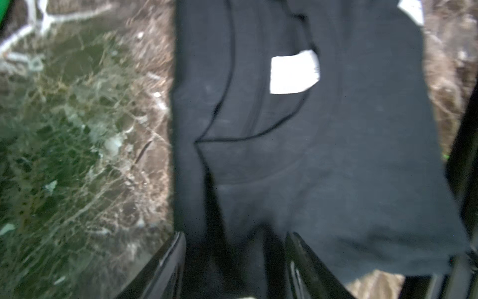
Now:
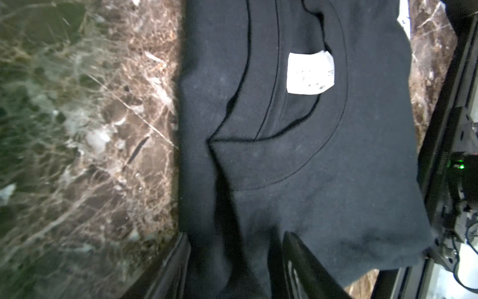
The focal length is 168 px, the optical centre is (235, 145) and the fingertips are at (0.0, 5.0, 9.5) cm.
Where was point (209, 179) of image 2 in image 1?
[198, 175]
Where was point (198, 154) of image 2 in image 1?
[188, 154]
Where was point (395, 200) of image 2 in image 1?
[411, 197]
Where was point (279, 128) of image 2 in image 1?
[265, 127]
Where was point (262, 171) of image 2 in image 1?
[246, 167]
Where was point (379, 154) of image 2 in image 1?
[385, 147]
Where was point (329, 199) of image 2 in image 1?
[325, 195]
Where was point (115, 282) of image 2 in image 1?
[126, 261]
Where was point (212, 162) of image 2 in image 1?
[200, 160]
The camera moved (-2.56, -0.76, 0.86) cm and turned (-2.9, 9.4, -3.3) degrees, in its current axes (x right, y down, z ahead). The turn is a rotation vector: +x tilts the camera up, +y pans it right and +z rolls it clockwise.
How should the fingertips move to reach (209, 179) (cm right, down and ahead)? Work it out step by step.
Match in image 1: (198, 175)
Lens distortion: small
Without the rotation = (198, 175) rotated by (2.9, -9.4, 3.3) degrees = (167, 165)
Disparity in x = 167 - 209 = -42 px
Pixels from centre = 167 - 235 = -68 px
Depth = (focal length · move right - pixels from centre · move ahead) / disparity = (168 · (-2.56) - (-68) · 0.86) / (-42) = (-430.08 - (-58.48)) / (-42) = -371.6 / (-42) = 8.8 cm
Right of the camera = (x - centre x) · depth / focal length = (209 - 235) · 8.8 / 168 = -1.4 cm
Down from the camera = (y - centre y) · depth / focal length = (179 - 145) · 8.8 / 168 = 1.8 cm
From the fingertips = (right, down, depth) - fingertips = (-1.4, 1.8, 8.8) - (0.0, 5.0, 9.5) = (-1.4, -3.2, -0.7) cm
Between the fingers? no
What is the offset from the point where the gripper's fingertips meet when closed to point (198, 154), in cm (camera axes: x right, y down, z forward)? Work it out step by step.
Match in image 1: (188, 154)
Lens distortion: small
Without the rotation = (188, 154) rotated by (2.9, -9.4, 3.3) degrees = (156, 142)
Disparity in x = 156 - 198 = -42 px
Pixels from centre = 156 - 235 = -79 px
Depth = (focal length · move right - pixels from centre · move ahead) / disparity = (168 · (-2.56) - (-79) · 0.86) / (-42) = (-430.08 - (-67.94)) / (-42) = -362.14 / (-42) = 8.6 cm
Right of the camera = (x - centre x) · depth / focal length = (198 - 235) · 8.6 / 168 = -1.9 cm
Down from the camera = (y - centre y) · depth / focal length = (154 - 145) · 8.6 / 168 = 0.5 cm
From the fingertips = (right, down, depth) - fingertips = (-1.9, 0.5, 8.6) - (0.0, 5.0, 9.5) = (-1.9, -4.5, -0.9) cm
Between the fingers? no
